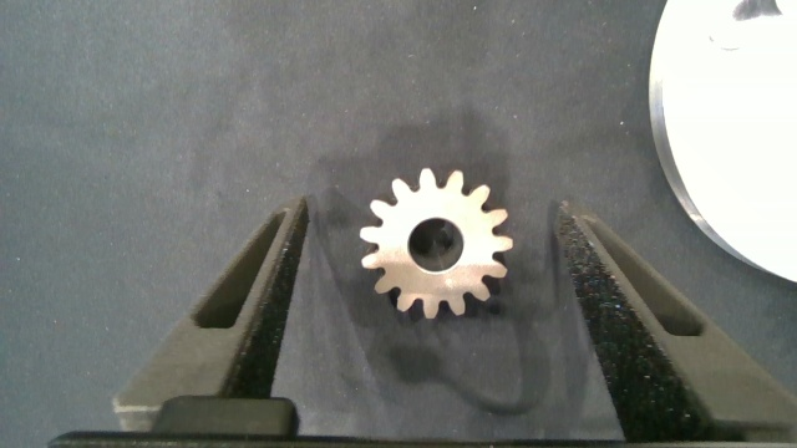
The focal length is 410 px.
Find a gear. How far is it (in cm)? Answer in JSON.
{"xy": [436, 240], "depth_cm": 13.1}
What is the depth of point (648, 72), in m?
0.127
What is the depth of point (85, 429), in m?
0.149
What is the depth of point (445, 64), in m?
0.127
